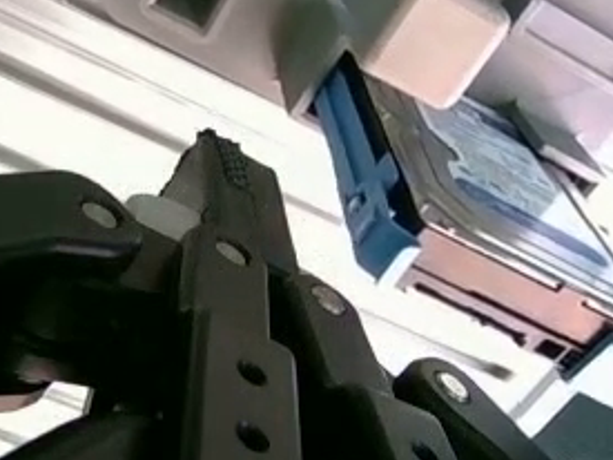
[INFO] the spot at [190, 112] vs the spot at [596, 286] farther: The spot at [190, 112].
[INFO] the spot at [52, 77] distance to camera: 14.2in.
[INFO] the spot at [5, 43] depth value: 13.8in.
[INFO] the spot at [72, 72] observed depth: 14.2in.
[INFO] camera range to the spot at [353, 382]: 4.2in.
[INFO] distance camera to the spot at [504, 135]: 14.0in.
